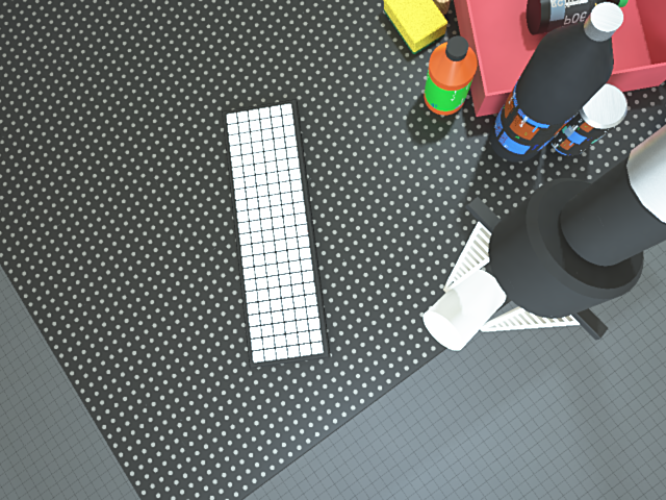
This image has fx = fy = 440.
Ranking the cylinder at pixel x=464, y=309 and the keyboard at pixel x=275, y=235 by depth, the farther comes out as the keyboard.
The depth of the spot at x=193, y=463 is 72 centimeters.
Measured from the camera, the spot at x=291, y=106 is 76 centimeters away.
